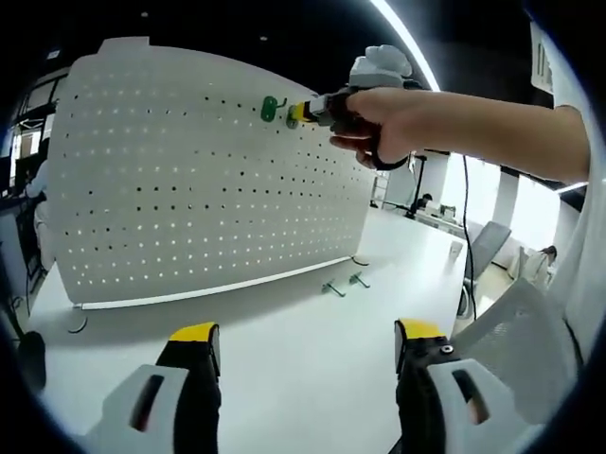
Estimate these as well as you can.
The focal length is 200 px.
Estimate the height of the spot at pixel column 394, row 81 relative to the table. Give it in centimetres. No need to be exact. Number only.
36
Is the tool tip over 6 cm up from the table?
Yes
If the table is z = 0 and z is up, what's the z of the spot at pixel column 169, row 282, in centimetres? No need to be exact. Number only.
3
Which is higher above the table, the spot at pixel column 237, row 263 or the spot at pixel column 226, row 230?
spot at pixel column 226, row 230
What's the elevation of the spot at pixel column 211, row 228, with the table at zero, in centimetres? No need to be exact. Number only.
12
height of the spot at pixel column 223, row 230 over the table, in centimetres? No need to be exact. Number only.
11
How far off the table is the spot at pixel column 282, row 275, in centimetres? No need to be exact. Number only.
0
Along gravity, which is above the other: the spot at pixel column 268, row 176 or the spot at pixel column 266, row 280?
spot at pixel column 268, row 176
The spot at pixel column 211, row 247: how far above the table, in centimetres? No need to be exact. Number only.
9
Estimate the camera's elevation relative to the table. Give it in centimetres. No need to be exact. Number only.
23
